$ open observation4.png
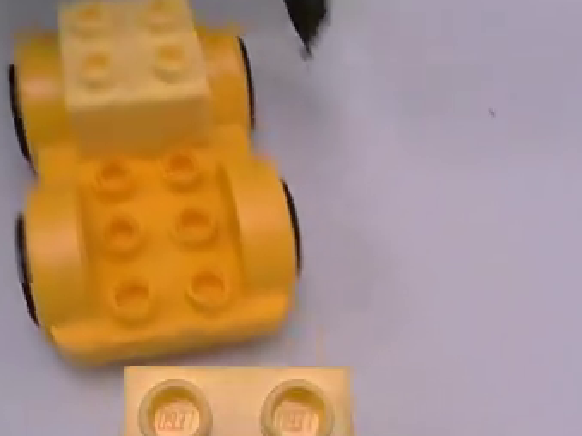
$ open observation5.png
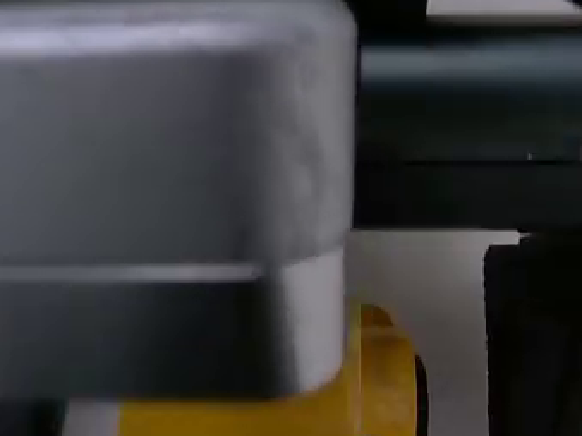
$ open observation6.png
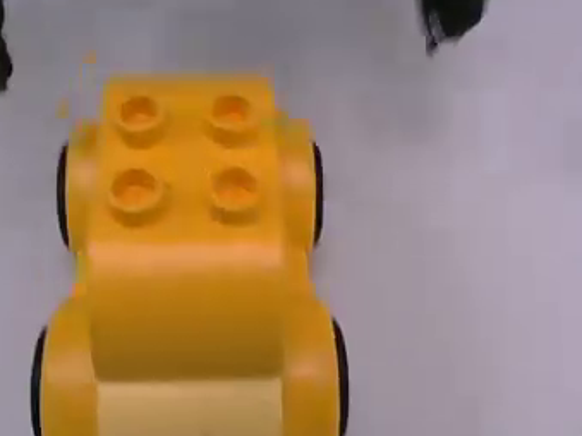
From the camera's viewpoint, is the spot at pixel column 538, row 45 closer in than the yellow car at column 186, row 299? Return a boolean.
false
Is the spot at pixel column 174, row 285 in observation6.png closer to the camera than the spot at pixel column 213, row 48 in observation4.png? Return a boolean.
true
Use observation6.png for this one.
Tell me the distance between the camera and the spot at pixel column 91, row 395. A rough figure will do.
114 millimeters
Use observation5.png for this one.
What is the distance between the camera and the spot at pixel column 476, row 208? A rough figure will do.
92 millimeters
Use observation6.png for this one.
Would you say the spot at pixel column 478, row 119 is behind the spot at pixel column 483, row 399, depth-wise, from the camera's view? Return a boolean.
true
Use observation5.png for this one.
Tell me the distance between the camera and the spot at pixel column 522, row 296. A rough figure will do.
127 millimeters
